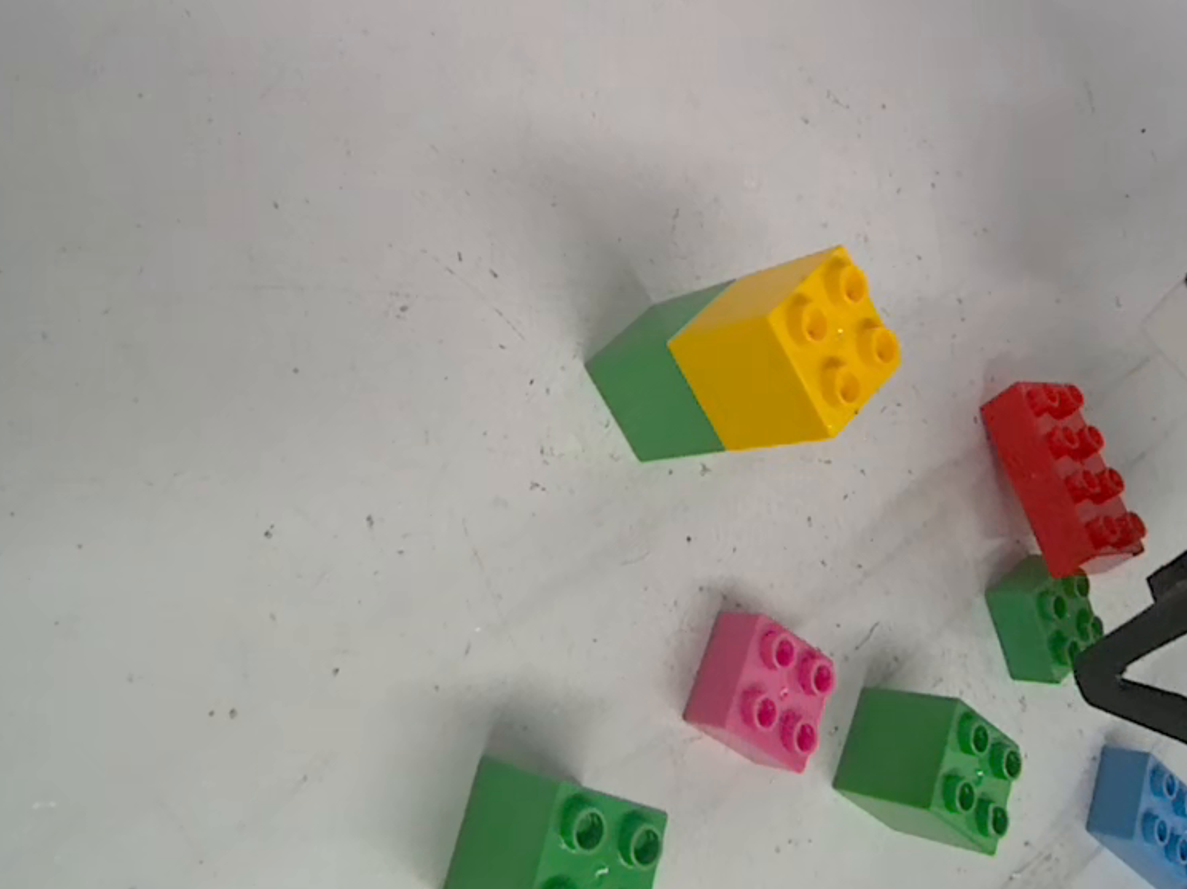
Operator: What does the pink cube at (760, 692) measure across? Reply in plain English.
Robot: I'd estimate 3.8 centimeters.
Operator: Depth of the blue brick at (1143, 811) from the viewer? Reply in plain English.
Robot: Depth: 38.8 centimeters.
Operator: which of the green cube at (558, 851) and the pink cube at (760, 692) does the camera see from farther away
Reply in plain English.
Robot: It would be the pink cube.
